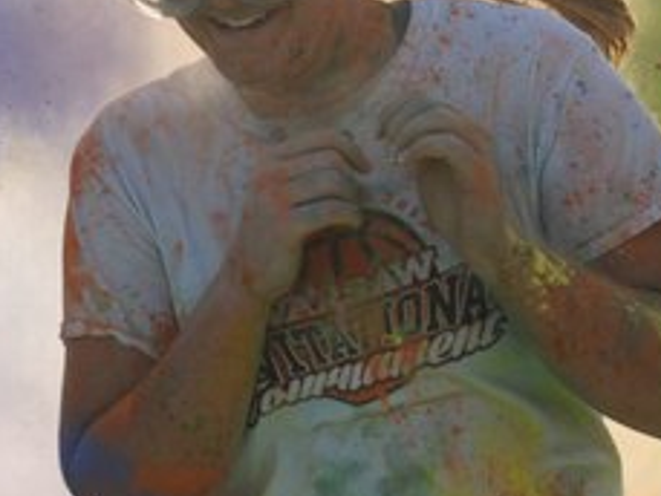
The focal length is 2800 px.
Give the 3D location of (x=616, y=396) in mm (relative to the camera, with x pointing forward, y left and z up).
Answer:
(2611, -264, -138)

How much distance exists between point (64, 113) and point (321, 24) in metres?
1.51

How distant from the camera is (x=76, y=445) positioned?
2.71m

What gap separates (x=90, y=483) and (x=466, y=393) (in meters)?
0.37

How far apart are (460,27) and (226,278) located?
14.8 inches

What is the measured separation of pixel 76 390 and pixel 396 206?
36 cm

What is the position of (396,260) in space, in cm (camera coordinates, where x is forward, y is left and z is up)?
(270, -6, -1)

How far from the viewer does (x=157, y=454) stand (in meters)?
2.63

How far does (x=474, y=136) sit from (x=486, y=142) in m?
0.02

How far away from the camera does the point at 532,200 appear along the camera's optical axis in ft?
8.86

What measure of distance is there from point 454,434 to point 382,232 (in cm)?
21

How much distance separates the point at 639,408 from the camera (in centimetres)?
263

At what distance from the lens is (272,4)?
2.67 m

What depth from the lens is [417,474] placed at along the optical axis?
2.64 meters

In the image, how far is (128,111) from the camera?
2847 millimetres

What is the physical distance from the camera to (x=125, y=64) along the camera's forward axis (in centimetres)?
416

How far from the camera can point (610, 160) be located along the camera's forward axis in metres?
2.67

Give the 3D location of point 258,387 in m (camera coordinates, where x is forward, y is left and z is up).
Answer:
(2.70, 0.07, -0.13)
